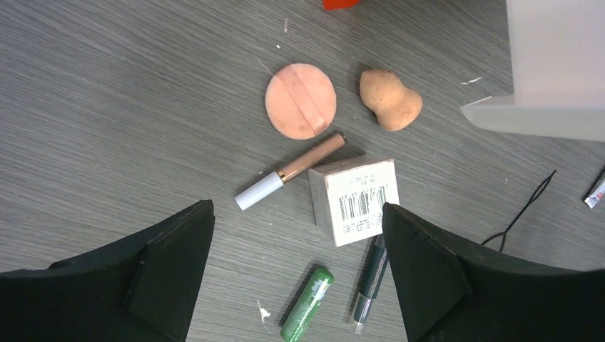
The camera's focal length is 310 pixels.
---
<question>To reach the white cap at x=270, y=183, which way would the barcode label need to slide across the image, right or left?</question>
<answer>Left.</answer>
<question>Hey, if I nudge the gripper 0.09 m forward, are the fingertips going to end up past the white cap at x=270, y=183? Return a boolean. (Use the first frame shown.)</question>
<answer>True</answer>
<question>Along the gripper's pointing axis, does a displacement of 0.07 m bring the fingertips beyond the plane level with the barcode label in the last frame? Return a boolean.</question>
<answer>True</answer>
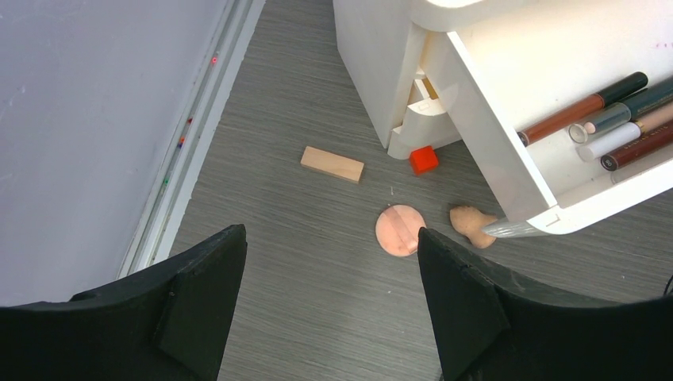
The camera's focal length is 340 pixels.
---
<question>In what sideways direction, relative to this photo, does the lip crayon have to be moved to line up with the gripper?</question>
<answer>Left.</answer>
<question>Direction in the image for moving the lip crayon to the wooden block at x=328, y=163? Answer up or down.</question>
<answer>Down.</answer>
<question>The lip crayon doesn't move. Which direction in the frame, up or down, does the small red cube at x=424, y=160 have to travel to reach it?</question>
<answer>Up.</answer>
